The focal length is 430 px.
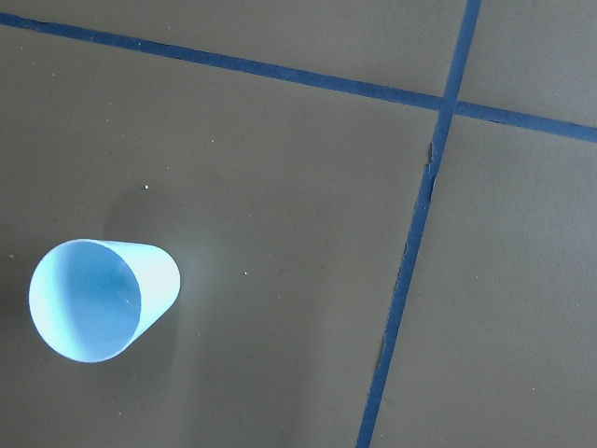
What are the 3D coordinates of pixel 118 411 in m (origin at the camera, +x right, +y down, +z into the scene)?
(-0.148, 0.155, 0.353)

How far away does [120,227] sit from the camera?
0.349m

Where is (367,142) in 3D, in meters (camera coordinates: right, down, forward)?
(0.051, -0.060, 0.323)

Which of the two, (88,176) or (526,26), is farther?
(88,176)

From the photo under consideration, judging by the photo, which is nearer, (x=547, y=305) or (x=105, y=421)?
(x=547, y=305)

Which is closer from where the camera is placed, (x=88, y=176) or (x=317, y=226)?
(x=317, y=226)

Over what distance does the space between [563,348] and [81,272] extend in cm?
34.9

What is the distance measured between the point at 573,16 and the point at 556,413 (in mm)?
285

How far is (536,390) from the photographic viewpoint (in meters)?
0.313

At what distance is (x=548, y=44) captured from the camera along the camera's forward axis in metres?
0.305

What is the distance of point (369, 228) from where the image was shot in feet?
1.064

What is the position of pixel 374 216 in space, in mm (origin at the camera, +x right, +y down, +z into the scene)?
(56, -5, 324)

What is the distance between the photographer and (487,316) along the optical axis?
1.035ft

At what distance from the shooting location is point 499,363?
12.42 inches

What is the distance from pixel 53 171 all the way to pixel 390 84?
0.913 feet

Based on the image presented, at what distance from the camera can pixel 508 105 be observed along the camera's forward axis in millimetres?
310

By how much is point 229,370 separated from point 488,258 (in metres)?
0.214

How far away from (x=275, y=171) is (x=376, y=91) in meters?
0.096

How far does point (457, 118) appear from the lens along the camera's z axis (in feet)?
1.032

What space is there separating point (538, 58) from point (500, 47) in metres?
0.028

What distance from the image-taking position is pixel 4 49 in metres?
0.357
